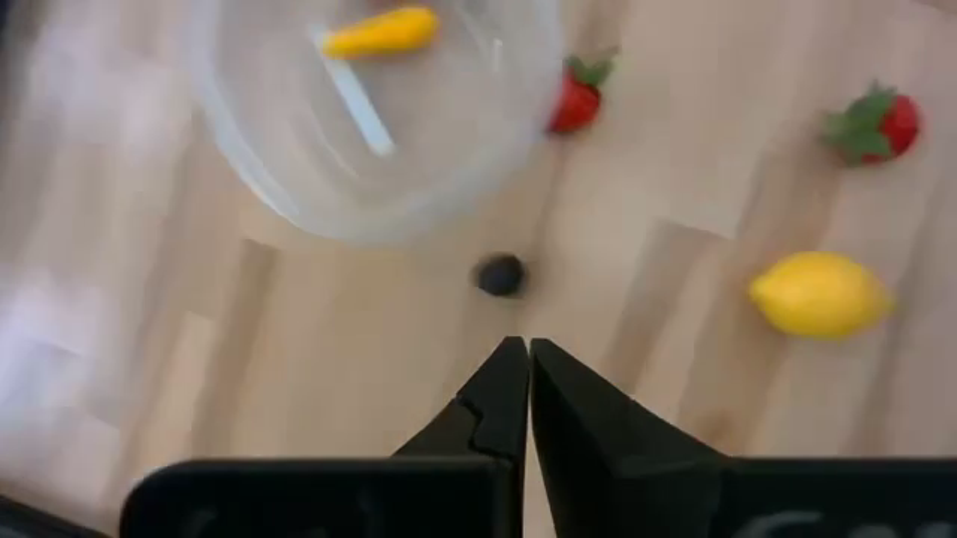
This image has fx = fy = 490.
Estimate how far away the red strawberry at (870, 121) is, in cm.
24.1
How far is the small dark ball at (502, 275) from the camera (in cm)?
27.9
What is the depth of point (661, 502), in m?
0.043
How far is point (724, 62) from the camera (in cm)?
26.9
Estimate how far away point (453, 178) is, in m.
0.276
